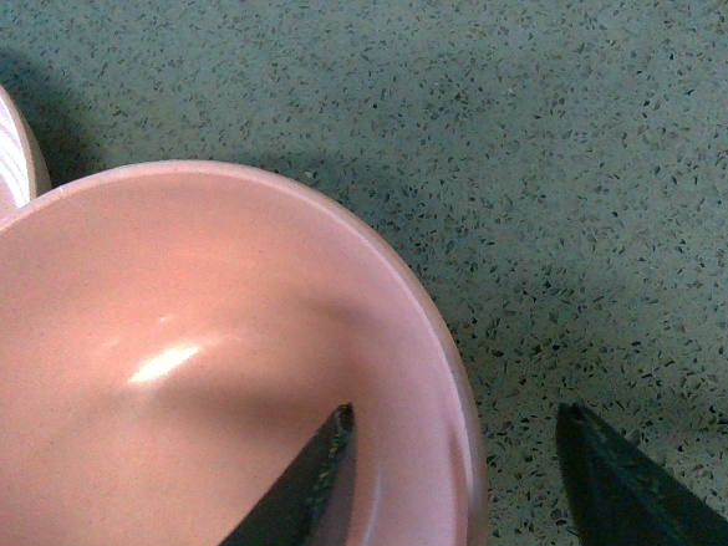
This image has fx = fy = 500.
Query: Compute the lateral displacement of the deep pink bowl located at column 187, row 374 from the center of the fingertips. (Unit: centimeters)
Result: Left: 7.4 centimeters.
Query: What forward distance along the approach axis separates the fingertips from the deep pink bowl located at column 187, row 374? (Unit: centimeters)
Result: 4.7 centimeters.
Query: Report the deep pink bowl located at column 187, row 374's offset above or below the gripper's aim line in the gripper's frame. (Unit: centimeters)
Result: Down: 2.7 centimeters.
